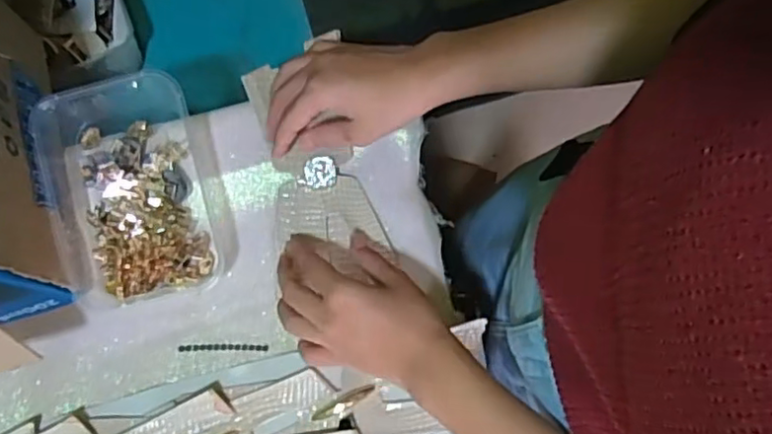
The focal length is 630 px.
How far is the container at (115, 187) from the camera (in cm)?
50.3
